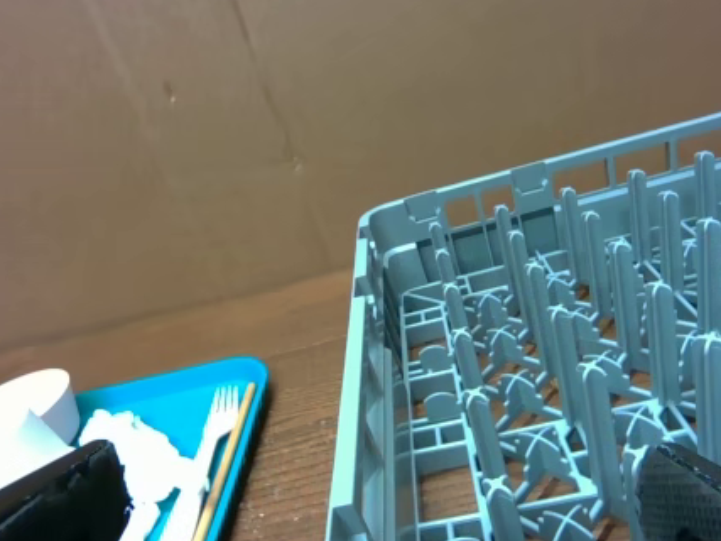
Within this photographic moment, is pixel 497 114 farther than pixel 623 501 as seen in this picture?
Yes

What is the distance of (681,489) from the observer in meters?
0.080

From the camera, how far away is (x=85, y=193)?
2.101 feet

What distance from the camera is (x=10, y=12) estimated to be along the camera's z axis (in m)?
0.561

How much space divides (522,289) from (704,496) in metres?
0.347

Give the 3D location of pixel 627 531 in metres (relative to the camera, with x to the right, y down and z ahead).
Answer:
(0.125, 0.123, 0.251)

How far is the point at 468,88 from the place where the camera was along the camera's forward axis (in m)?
0.548

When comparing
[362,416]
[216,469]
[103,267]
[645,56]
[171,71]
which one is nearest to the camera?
[362,416]

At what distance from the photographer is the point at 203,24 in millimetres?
547

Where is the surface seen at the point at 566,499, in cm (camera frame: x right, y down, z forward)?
(10.1, 11.2, 26.3)

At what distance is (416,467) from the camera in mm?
321

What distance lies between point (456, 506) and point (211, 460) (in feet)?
0.630

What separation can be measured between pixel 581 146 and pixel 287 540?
1.516ft

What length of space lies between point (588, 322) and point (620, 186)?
0.510ft

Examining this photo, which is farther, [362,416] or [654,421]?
[654,421]

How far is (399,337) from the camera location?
16.98 inches

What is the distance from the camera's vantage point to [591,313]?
406 mm

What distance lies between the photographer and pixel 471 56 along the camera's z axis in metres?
0.535

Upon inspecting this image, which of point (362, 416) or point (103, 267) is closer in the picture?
point (362, 416)

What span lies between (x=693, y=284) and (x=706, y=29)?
0.278 meters

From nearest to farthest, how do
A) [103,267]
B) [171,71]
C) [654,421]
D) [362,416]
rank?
[362,416]
[654,421]
[171,71]
[103,267]

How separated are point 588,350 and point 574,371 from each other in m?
0.090

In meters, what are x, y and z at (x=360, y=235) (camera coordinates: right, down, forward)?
(0.001, -0.028, 0.446)
